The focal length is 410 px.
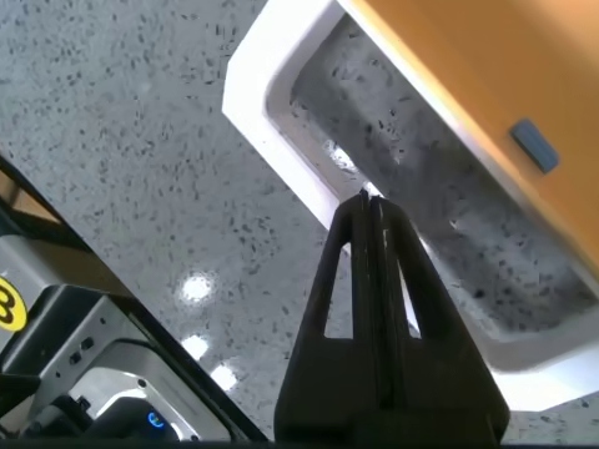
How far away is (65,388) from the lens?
1.191ft

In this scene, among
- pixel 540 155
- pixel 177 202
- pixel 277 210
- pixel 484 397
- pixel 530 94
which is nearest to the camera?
pixel 484 397

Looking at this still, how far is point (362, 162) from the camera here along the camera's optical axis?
0.156 metres

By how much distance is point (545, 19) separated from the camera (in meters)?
0.114

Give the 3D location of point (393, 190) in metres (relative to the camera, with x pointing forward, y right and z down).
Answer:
(0.154, 0.037, -0.013)

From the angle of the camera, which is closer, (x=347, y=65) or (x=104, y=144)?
(x=347, y=65)

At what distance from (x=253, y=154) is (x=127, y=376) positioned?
0.791ft

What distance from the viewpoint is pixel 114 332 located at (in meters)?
0.339

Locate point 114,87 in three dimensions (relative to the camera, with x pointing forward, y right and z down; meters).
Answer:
(0.197, -0.086, -0.064)

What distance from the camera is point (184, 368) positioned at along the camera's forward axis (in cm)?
32.1

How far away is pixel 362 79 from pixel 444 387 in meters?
0.113

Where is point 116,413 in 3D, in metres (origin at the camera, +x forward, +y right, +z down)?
(0.336, -0.146, 0.152)

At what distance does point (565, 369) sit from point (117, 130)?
0.210m

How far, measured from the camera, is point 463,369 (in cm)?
7.0

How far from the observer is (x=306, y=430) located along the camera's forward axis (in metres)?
0.065

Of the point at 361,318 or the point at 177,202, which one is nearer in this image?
the point at 361,318

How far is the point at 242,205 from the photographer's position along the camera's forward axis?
7.40 inches

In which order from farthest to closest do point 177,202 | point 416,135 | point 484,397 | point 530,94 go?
point 177,202, point 416,135, point 530,94, point 484,397

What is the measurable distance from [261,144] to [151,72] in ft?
0.281

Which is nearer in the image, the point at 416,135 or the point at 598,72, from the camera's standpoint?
the point at 598,72

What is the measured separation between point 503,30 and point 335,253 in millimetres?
87

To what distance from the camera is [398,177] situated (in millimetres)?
152

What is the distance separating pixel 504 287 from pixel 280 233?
0.315ft
